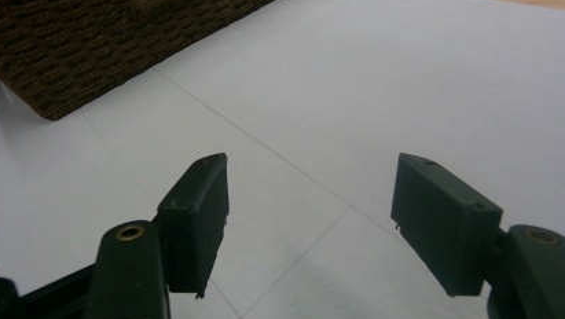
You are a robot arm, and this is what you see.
1. depth of the spot at x=256, y=134
Approximately 25.0 centimeters
2. Locate the basket with one point.
x=96, y=37
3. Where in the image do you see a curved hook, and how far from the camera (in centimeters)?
I'd need a view that shows the curved hook, and this one doesn't.
4. What distance is there between the spot at x=495, y=129 and the spot at x=57, y=277?
Approximately 31.4 centimeters
